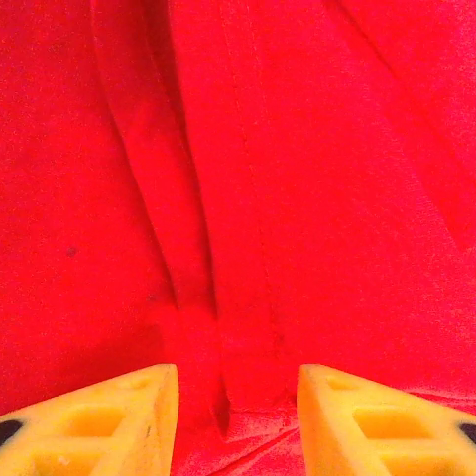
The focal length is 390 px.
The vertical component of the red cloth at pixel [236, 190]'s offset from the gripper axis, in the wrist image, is 3.7 centimetres up.
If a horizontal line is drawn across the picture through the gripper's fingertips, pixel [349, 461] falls below it.
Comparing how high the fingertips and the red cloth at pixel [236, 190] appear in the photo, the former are lower.
